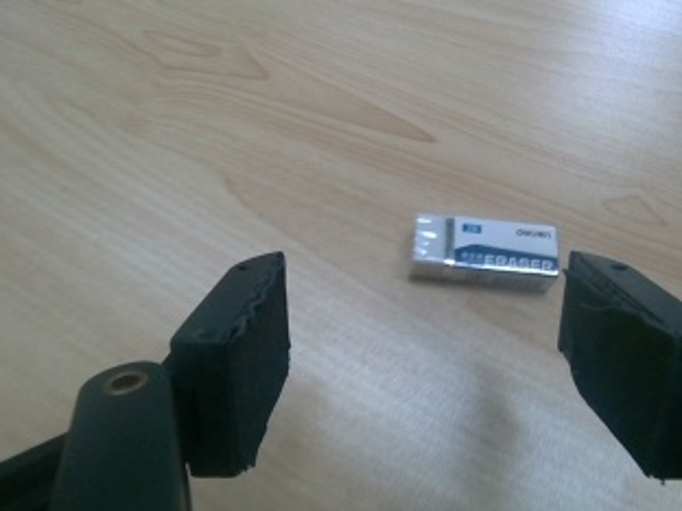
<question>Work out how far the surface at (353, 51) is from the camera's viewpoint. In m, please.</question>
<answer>Approx. 0.198 m.</answer>
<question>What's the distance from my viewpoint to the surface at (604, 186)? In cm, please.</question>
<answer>Approx. 16.0 cm.</answer>
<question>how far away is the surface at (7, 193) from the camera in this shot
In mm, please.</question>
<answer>Approx. 169 mm.</answer>
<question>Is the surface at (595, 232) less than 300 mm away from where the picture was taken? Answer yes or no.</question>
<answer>Yes.</answer>
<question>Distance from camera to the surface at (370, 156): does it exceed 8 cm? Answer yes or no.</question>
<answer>Yes.</answer>
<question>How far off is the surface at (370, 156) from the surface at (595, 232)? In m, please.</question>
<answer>Approx. 0.082 m.</answer>
